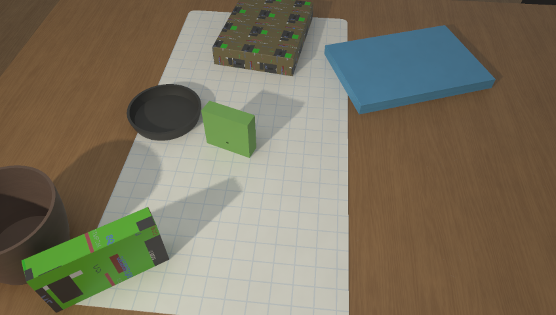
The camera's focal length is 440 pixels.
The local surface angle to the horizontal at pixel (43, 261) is 0°.
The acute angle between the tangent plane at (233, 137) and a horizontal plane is 90°.
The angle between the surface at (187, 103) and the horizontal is 1°.
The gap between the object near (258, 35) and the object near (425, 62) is 4.4 centimeters.
